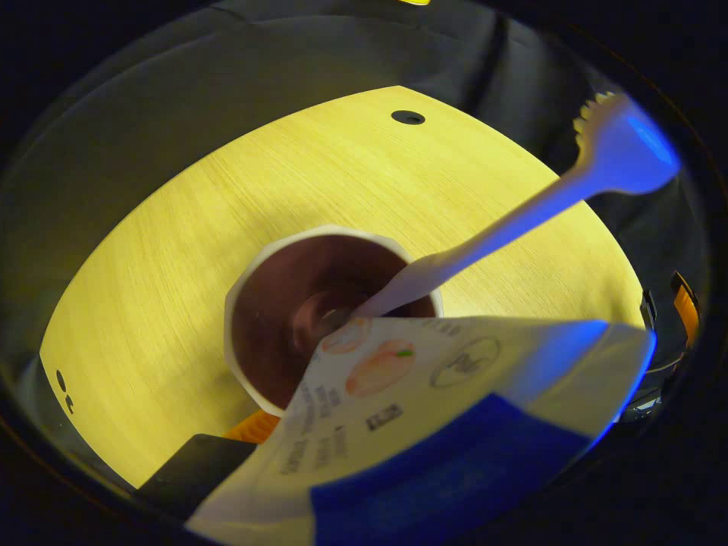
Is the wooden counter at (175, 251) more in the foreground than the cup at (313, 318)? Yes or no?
no
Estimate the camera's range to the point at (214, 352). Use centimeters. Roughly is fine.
Depth: 18 cm.
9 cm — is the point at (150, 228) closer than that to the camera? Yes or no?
no
